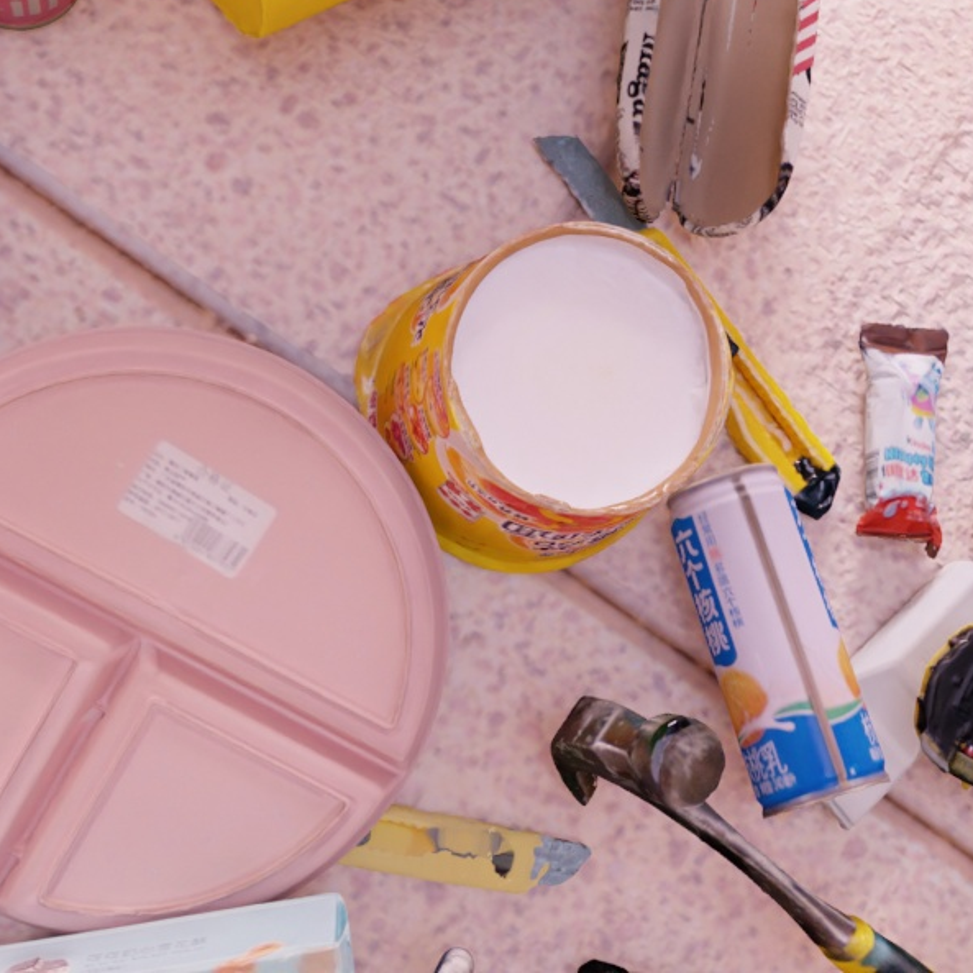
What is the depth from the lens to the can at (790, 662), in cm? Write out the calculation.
Opposite edges: (724, 473), (828, 798)
Actual size parallel to the image plane ≈ 13.9 cm
Size in pixels = sqrt((828 - 724)^2 + (798 - 473)^2) = 341 px
Focal length ≈ 1510 px
Distance from the camera = focal length * actual size / size in pixels = 1510 * 13.9 / 341 = 61.6 cm
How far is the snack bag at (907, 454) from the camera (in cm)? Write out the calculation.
Opposite edges: (904, 325), (896, 538)
Actual size parallel to the image plane ≈ 9.4 cm
Size in pixels = sqrt((904 - 896)^2 + (538 - 325)^2) = 213 px
Distance from the camera = focal length * actual size / size in pixels = 1510 * 9.4 / 213 = 66.6 cm
